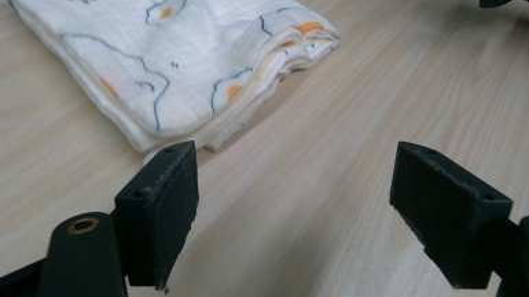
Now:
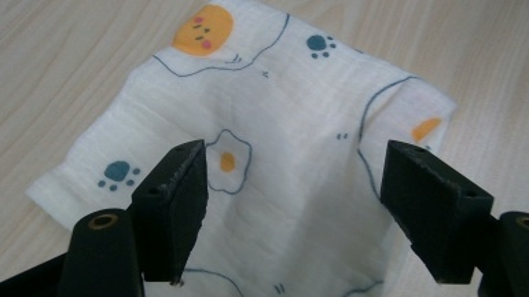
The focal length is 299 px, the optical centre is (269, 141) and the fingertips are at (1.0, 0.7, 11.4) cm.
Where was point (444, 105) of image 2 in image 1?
[327, 22]
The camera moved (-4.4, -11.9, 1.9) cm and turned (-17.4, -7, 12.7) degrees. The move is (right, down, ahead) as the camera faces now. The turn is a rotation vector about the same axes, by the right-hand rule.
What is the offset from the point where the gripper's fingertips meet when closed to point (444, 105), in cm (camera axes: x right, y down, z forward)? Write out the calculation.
Same point in image 1: (327, 22)
Lens distortion: small
With the camera's turn undone = (327, 22) rotated by (17.4, 7, -12.7) degrees = (336, -126)
Disparity in y = -126 - 105 = -231 px
Pixels from centre = -126 - 141 = -267 px
Depth = (focal length · move down - pixels from centre · move ahead) / disparity = (299 · (-11.9) - (-267) · 1.9) / (-231) = (-3558.1 - (-507.3)) / (-231) = -3050.8 / (-231) = 13.2 cm
Right of the camera = (x - centre x) · depth / focal length = (444 - 269) · 13.2 / 299 = 7.7 cm
Down from the camera = (y - centre y) · depth / focal length = (105 - 141) · 13.2 / 299 = -1.6 cm
From the fingertips = (right, down, depth) - fingertips = (7.7, -1.6, 13.2) - (1.0, 0.7, 11.4) = (6.7, -2.3, 1.8) cm
Would the fingertips close on that exact spot? no
